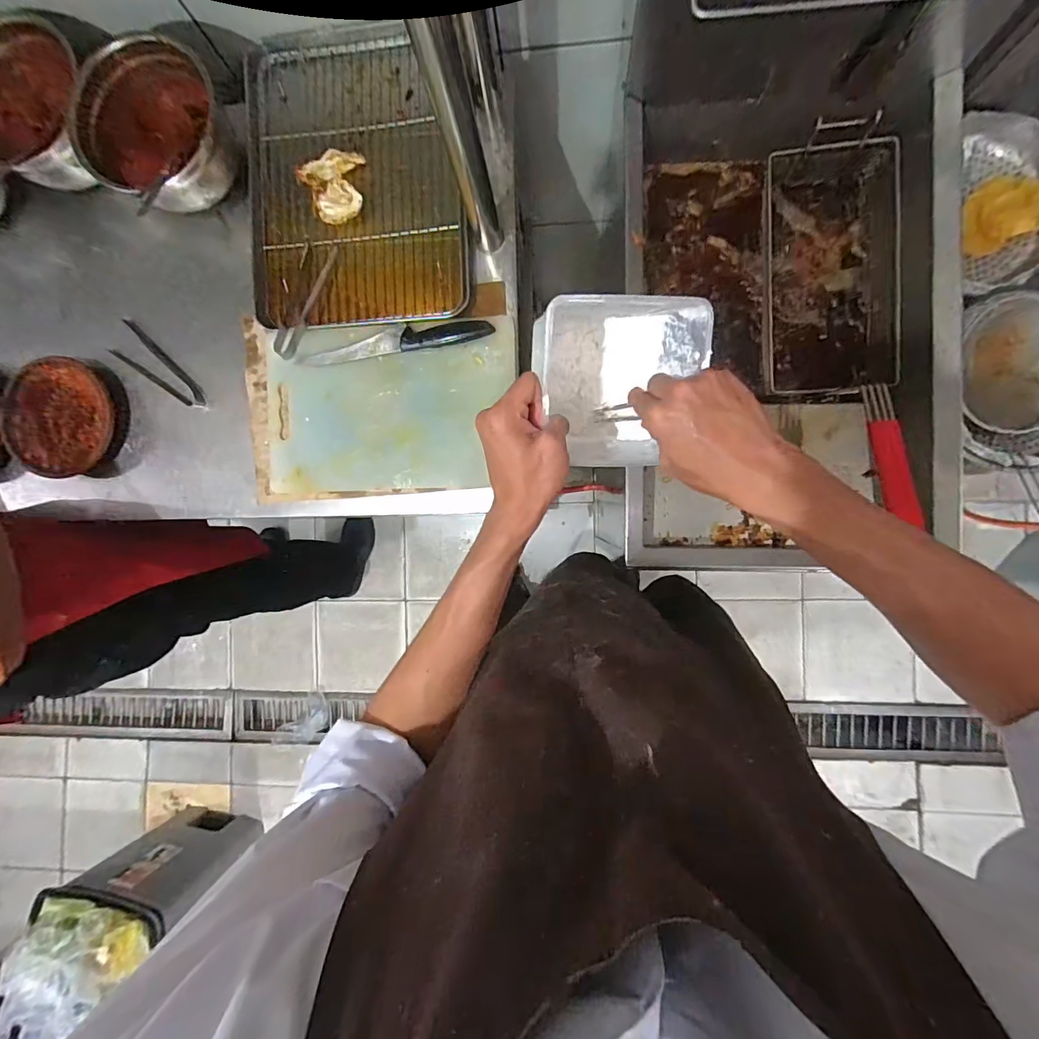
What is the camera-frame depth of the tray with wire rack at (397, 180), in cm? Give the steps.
Opposite edges: (358, 33), (358, 324)
Physical span across the view ≈ 40.2 cm
Span in pixels = 324 - 33 = 291 px
Focal length ≈ 480 px
Depth = focal length * physical span / span in pixels = 480 * 40.2 / 291 = 66.3 cm
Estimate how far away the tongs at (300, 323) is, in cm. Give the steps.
Opposite edges: (332, 244), (280, 357)
Physical span across the view ≈ 17.0 cm
Span in pixels = sqrt((332 - 280)^2 + (357 - 244)^2) = 124 px
Depth = focal length * physical span / span in pixels = 480 * 17.0 / 124 = 65.8 cm
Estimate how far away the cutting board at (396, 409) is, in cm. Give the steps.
Opposite edges: (247, 384), (515, 375)
Physical span across the view ≈ 37.2 cm
Span in pixels = sqrt((515 - 247)^2 + (384 - 375)^2) = 268 px
Depth = focal length * physical span / span in pixels = 480 * 37.2 / 268 = 66.6 cm
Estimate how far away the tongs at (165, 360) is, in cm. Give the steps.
Opposite edges: (123, 318), (205, 407)
Physical span across the view ≈ 17.6 cm
Span in pixels = sqrt((205 - 123)^2 + (407 - 318)^2) = 121 px
Depth = focal length * physical span / span in pixels = 480 * 17.6 / 121 = 69.8 cm
